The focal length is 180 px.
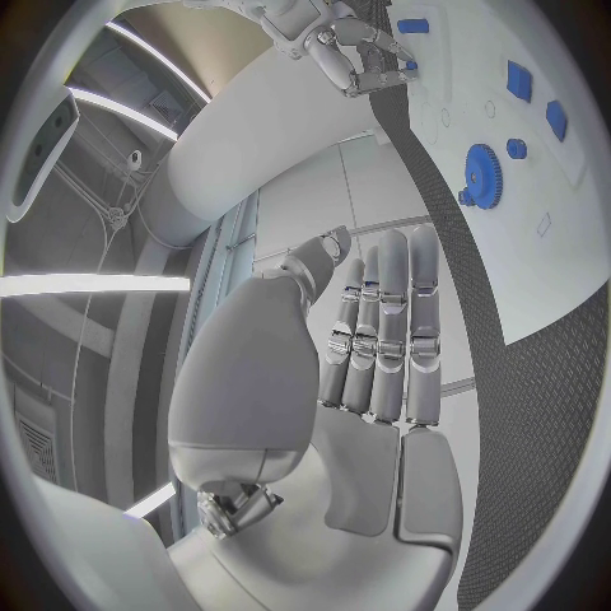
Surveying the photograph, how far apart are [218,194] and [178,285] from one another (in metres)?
0.733

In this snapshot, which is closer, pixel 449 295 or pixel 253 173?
pixel 449 295

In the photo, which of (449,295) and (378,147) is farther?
(378,147)

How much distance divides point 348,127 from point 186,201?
1468 millimetres

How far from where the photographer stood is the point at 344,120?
37.97 inches

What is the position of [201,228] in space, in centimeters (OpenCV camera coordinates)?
(-114.0, -67.4, 157.8)

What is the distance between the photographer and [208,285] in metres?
1.725

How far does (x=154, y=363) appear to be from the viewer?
1.220 m

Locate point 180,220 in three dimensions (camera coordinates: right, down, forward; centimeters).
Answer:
(-128.8, -69.5, 138.1)

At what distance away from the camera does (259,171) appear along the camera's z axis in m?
1.245

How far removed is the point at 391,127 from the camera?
1.196 ft

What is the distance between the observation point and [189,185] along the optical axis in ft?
3.728

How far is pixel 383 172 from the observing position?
1.149 m

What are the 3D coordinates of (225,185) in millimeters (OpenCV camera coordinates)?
(-716, -849, 1267)

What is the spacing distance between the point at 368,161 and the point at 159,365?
2.420m

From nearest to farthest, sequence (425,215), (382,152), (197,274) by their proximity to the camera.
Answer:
(425,215)
(382,152)
(197,274)

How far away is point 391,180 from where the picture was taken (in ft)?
3.636

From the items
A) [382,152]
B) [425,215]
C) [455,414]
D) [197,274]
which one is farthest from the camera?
[197,274]

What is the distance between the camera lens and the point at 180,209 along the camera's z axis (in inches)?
50.44

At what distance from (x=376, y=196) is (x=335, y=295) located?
69.2 centimetres

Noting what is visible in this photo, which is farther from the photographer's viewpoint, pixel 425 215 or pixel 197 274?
pixel 197 274

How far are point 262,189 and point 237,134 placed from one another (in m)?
0.669

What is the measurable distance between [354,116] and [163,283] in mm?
1755
